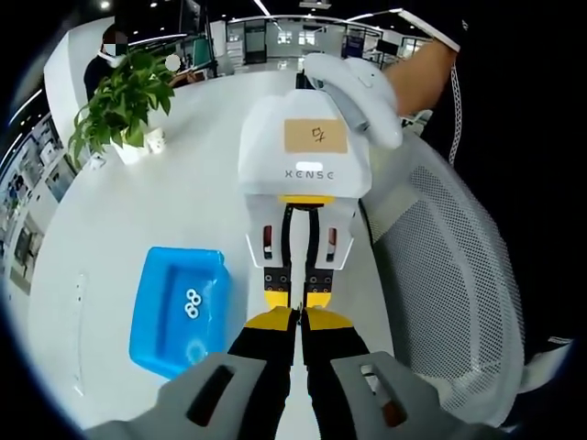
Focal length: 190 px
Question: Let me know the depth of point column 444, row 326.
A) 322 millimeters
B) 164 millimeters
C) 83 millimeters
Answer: B

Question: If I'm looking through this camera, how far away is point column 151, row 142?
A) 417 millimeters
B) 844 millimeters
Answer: A

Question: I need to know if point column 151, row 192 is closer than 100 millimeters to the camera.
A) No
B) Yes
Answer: A

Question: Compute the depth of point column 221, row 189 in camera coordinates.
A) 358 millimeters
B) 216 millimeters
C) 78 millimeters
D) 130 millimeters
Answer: A

